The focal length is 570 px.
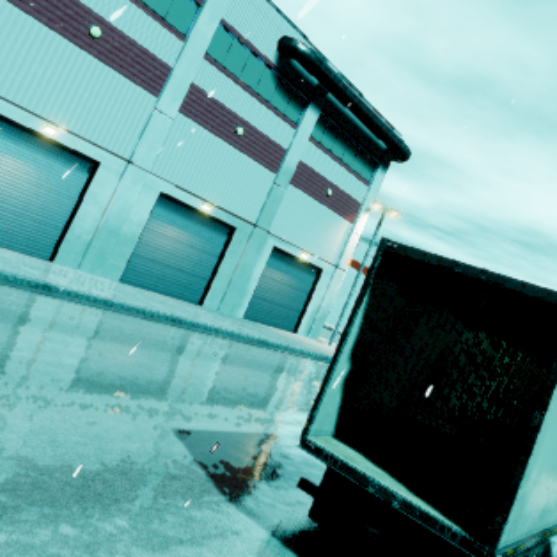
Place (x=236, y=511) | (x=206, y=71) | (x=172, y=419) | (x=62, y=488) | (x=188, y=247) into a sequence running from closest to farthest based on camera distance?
(x=62, y=488) → (x=236, y=511) → (x=172, y=419) → (x=206, y=71) → (x=188, y=247)

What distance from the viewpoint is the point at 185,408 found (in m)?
11.8

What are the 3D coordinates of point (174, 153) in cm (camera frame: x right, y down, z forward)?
(-443, -574, 2659)

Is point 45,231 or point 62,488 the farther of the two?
point 45,231

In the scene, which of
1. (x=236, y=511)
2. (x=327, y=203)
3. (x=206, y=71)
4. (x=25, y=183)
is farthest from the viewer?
(x=327, y=203)

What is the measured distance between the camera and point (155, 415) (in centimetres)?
1072

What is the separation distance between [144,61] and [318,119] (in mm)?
11037

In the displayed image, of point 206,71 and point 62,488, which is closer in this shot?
point 62,488

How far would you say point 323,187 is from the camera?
111 feet

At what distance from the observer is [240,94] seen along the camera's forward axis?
91.7ft

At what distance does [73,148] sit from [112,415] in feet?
53.6

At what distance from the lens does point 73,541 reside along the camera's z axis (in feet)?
19.8

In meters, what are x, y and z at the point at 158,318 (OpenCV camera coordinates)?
(-4.09, 1.35, 21.80)

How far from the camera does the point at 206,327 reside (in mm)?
23494

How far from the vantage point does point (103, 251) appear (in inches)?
1007

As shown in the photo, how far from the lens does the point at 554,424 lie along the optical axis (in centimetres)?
597

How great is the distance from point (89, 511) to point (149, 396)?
5150 mm

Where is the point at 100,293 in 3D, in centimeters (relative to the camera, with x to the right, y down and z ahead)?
(-585, 42, 2096)

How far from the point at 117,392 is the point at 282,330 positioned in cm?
2364

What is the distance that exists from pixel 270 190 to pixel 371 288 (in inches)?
951

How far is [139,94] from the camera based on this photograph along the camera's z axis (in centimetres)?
2463

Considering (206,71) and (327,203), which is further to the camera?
(327,203)

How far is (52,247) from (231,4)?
43.3 feet
